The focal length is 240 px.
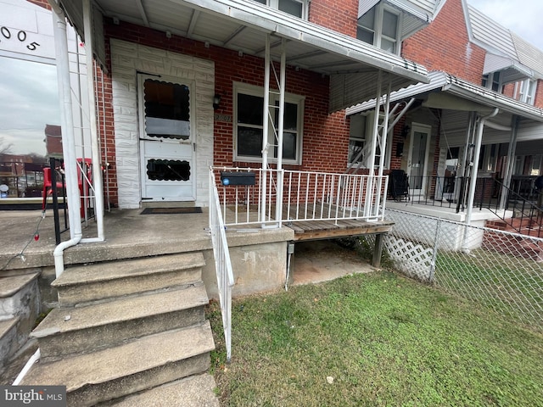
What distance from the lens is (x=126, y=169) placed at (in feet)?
13.4

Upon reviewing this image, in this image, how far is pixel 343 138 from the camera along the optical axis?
5973mm

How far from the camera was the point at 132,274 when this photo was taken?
2.19 metres

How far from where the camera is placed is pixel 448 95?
4551 mm

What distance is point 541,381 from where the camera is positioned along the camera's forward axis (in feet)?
6.49

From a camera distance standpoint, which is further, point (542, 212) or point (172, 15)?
point (542, 212)

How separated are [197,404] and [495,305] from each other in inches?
147

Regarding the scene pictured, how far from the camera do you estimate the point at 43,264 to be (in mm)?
2191

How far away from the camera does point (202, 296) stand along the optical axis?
2.24 meters

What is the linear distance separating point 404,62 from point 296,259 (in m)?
3.47

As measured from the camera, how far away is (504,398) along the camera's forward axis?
1.80 m

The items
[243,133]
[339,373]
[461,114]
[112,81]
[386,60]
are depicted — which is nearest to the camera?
[339,373]

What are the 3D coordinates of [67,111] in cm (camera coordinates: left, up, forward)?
(187, 84, 221)

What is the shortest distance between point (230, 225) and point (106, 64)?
3264mm

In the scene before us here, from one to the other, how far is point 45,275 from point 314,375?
2564 mm

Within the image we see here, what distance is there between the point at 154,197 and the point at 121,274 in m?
2.47

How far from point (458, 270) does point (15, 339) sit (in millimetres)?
5632

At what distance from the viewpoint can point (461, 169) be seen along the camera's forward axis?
23.8 ft

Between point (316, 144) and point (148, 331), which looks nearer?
point (148, 331)

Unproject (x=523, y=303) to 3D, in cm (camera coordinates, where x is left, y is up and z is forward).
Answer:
(-318, -127, 304)

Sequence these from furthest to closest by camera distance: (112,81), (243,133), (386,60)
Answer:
1. (243,133)
2. (112,81)
3. (386,60)

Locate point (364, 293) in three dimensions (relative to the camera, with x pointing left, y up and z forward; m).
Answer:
(-1.25, -1.21, 3.23)

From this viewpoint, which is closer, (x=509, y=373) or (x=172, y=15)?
(x=509, y=373)
